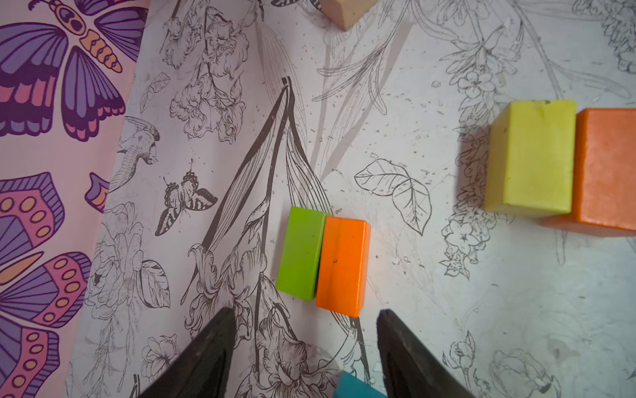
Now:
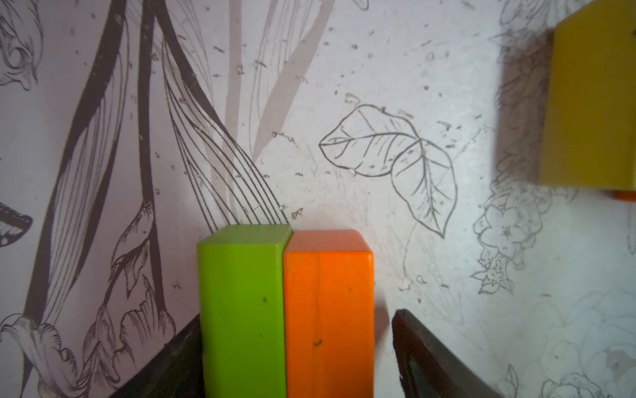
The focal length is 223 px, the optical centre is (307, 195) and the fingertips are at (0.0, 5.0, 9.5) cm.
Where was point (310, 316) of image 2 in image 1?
[333, 248]
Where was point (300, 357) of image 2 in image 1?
[325, 266]
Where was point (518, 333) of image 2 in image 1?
[474, 309]
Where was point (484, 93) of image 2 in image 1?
[449, 156]
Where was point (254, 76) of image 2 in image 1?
[326, 142]
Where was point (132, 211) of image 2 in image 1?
[260, 200]
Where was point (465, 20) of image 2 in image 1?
[438, 120]
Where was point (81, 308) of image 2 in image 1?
[226, 246]
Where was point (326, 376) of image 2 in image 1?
[337, 277]
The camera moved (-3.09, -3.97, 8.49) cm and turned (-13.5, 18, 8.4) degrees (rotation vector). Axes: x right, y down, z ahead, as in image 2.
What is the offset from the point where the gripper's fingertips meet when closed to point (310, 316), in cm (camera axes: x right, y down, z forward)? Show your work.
Match in image 1: (333, 248)
Lens distortion: small
Corrected for the turn = (333, 248) rotated by (13.5, -18, -8.4) degrees = (266, 195)
Disparity in y = 195 - 316 = -121 px
Pixels from centre = 195 - 195 = 0 px
Depth = (focal length * move down - pixels from centre * move ahead) / disparity = (223 * (-3.97) - 0 * 8.49) / (-121) = (-885.31 - 0) / (-121) = -885.31 / (-121) = 7.3 cm
Right of the camera ~ 0.1 cm
Down from the camera ~ 3.7 cm
Offset = (right, down, depth) - fingertips = (0.1, 3.7, 7.3) - (0.0, 5.0, 9.5) = (0.1, -1.3, -2.2) cm
If I closed now, would that point be between the fingertips? no
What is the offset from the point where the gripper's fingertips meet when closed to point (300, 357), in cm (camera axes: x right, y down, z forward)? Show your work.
Match in image 1: (325, 266)
Lens distortion: small
Corrected for the turn = (325, 266) rotated by (13.5, -18, -8.4) degrees = (261, 214)
Disparity in y = 214 - 357 = -143 px
Pixels from centre = 214 - 195 = 19 px
Depth = (focal length * move down - pixels from centre * move ahead) / disparity = (223 * (-3.97) - 19 * 8.49) / (-143) = (-885.31 - 161.31) / (-143) = -1046.62 / (-143) = 7.3 cm
Right of the camera ~ -0.2 cm
Down from the camera ~ 5.0 cm
Offset = (right, down, depth) - fingertips = (-0.2, 5.0, 7.3) - (0.0, 5.0, 9.5) = (-0.2, 0.0, -2.2) cm
If I closed now, would that point be between the fingertips? maybe
